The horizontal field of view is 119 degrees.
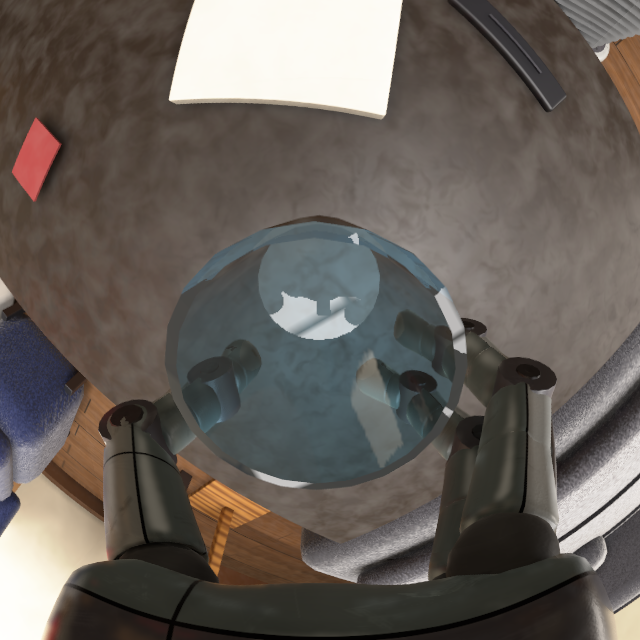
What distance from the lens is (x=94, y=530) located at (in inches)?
50.25

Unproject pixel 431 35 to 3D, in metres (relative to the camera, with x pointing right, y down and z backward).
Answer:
(0.134, -0.342, -0.242)

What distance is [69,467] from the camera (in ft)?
4.288

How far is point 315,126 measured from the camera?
29.8cm

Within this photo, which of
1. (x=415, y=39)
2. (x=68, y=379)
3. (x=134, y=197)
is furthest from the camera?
(x=68, y=379)

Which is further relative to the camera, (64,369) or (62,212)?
(64,369)

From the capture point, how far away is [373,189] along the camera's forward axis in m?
0.325

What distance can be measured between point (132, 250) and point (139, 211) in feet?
0.178

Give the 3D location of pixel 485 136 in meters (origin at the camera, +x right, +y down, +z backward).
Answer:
(0.200, -0.222, -0.291)

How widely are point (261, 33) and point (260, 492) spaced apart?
72.0 centimetres

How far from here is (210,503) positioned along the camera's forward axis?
1.237m

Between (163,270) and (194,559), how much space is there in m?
0.387

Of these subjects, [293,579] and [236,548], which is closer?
[236,548]

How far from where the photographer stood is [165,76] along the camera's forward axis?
267 millimetres

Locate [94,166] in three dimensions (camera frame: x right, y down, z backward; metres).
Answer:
(-0.309, -0.211, -0.308)

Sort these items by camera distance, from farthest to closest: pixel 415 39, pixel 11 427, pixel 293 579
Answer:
pixel 293 579
pixel 11 427
pixel 415 39

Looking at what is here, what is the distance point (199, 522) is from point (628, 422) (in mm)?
1959

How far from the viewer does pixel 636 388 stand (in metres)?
0.578

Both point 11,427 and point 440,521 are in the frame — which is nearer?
point 440,521

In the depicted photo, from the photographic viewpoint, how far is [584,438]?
0.654m

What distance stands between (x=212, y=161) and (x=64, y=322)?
373mm

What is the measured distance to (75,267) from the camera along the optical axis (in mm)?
364

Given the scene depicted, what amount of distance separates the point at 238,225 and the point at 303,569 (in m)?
2.153
